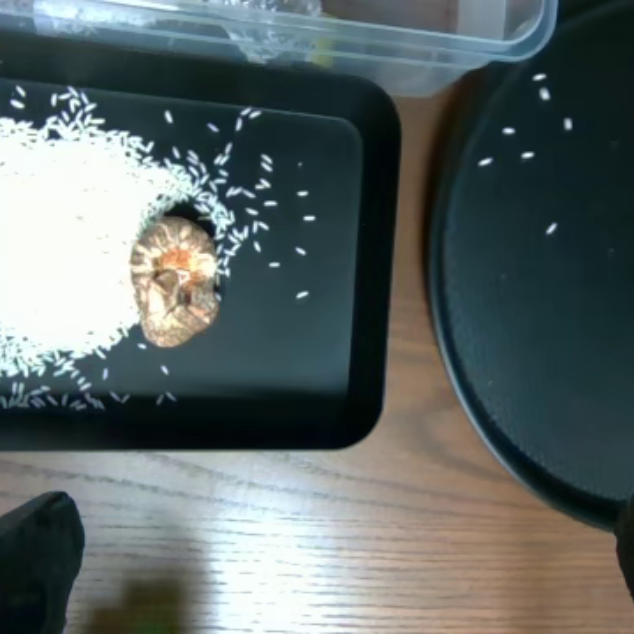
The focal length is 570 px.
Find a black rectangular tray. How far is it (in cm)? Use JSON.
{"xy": [310, 397], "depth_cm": 32.8}
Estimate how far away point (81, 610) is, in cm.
31.1
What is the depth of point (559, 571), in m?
0.375
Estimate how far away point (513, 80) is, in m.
0.332
